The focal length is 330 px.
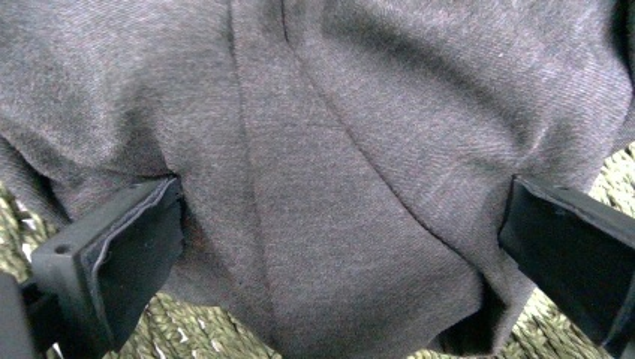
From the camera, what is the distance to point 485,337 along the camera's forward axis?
0.336 ft

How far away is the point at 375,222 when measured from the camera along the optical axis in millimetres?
85

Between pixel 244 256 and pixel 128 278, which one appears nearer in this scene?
pixel 128 278

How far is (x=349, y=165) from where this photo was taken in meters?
0.08

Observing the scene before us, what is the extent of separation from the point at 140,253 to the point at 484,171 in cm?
8.8

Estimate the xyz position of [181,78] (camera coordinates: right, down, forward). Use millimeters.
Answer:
(-35, -26, 83)

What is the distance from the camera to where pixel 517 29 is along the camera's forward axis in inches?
3.27

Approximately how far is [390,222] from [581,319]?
4.5cm

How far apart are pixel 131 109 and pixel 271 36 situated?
4.1cm

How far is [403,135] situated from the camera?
0.08 m

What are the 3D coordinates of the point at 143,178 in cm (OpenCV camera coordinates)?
(-4.9, 0.0, 9.1)

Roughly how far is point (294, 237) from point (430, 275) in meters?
0.04

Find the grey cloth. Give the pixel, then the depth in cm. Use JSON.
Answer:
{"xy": [322, 172], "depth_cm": 8.4}

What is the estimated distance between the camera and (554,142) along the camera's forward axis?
0.283 ft

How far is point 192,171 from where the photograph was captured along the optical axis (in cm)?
8.7

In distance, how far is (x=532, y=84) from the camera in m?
0.08
